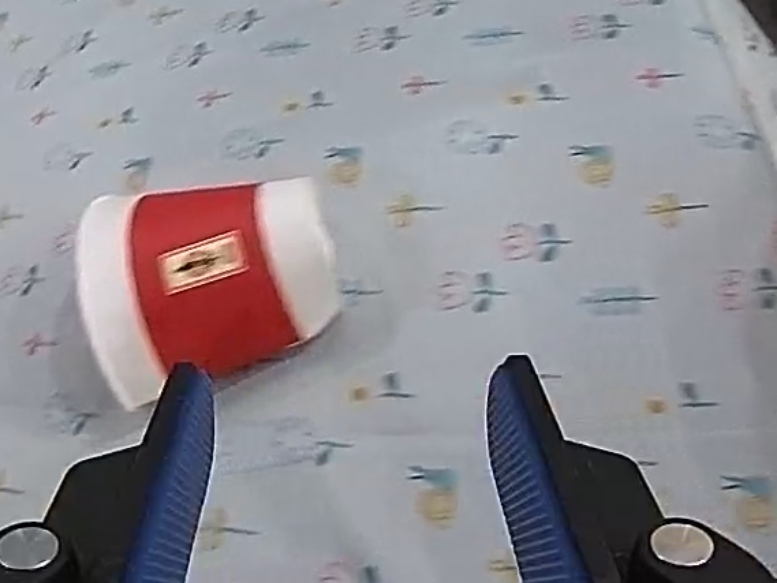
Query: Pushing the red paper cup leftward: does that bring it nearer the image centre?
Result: no
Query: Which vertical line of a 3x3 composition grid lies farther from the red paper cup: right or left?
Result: right
